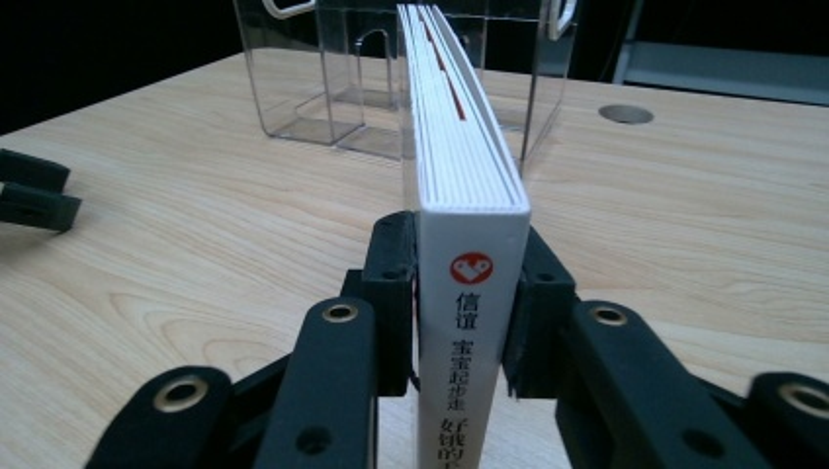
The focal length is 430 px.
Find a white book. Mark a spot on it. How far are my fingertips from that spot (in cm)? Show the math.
Where the fingertips would meet: at (447, 267), depth ≈ 11.2 cm
White book: at (474, 204), depth ≈ 6.8 cm
Forward = object depth - fingertip depth = 6.8 - 11.2 = -4.4 cm
Right of the fingertips ≈ 0.1 cm
Down from the fingertips ≈ -1.3 cm
Distance = √(forward² + right² + down²) = √((-4.4)² + 0.1² + (-1.3)²) = 4.6 cm
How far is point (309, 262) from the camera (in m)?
0.249
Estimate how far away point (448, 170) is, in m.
0.075
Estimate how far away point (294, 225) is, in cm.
28.1
